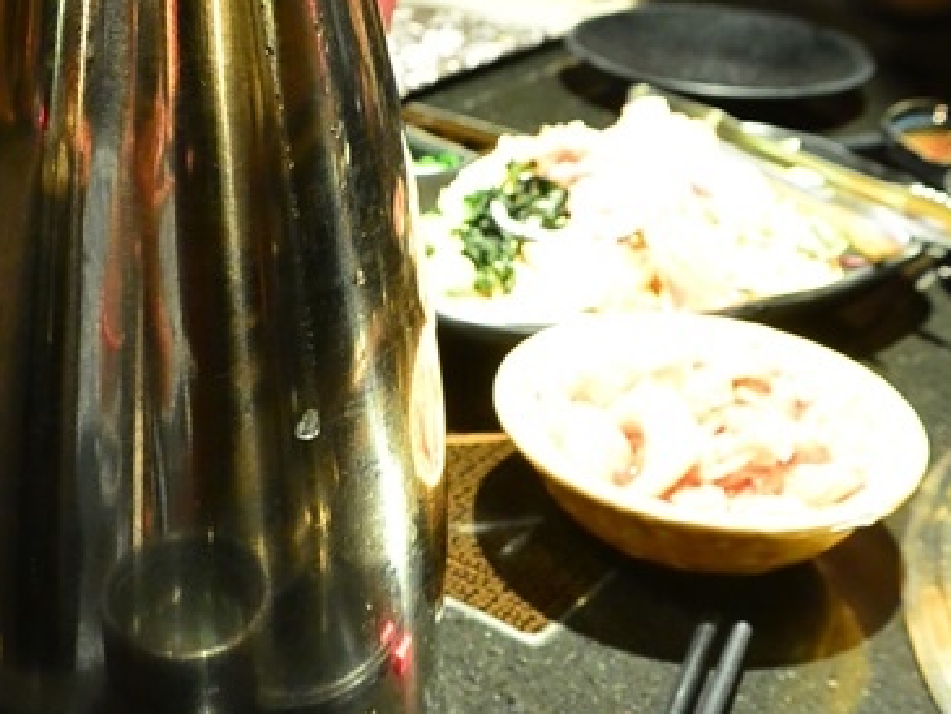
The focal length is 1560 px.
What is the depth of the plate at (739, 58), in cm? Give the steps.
Endpoints: (569, 33), (871, 80)
Real size ≈ 16.9 cm
Size in the image = √((871 - 569)² + (80 - 33)²) = 306 px
Depth = focal length × real size / size in the image = 1560 × 16.9 / 306 = 86.2 cm
